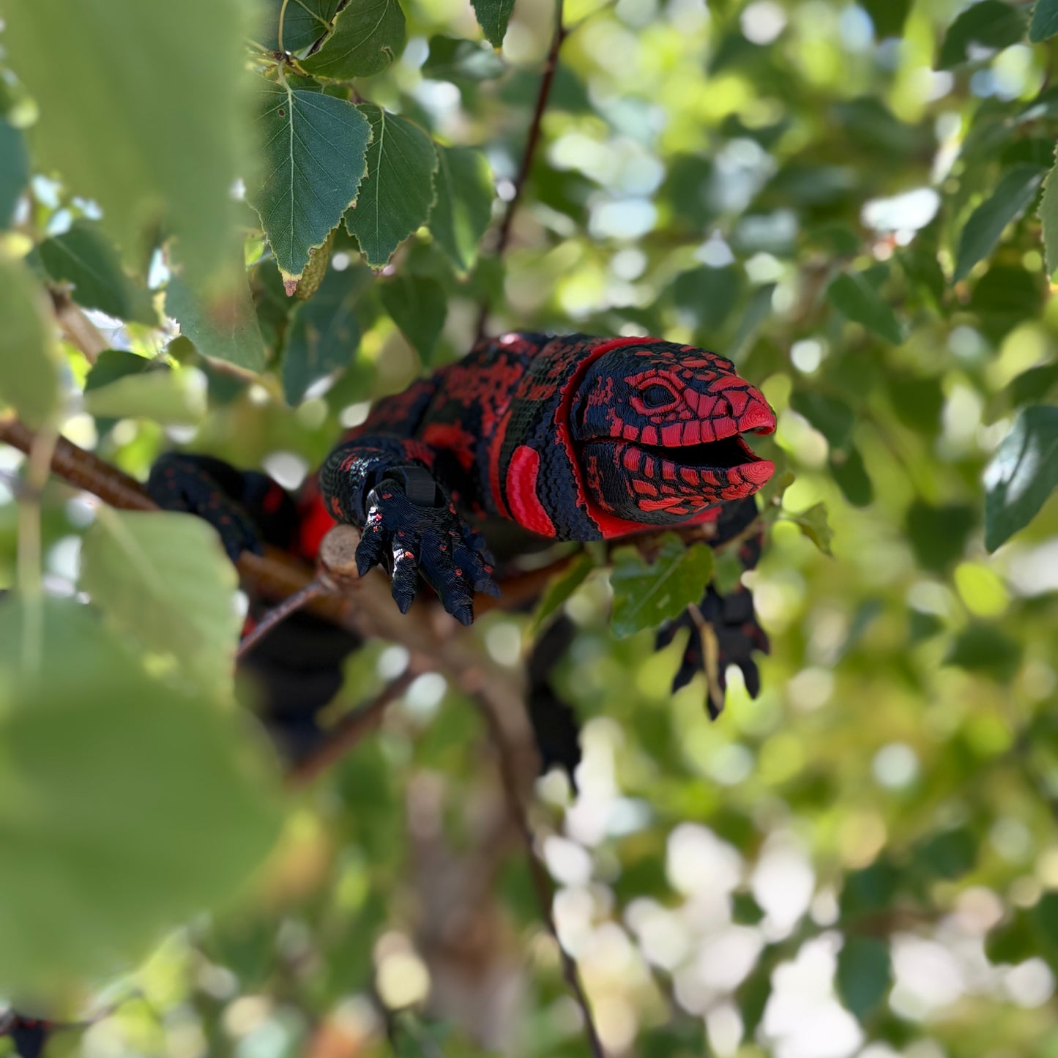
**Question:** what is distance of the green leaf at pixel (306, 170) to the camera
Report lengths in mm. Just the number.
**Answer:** 435

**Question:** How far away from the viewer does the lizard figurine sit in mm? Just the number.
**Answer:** 489

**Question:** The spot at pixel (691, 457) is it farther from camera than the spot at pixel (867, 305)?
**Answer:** No

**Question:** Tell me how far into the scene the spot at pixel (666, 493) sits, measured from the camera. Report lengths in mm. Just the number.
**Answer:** 452

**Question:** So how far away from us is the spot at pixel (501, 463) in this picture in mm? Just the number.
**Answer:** 501

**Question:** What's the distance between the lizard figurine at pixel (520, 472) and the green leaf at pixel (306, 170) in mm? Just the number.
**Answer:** 109

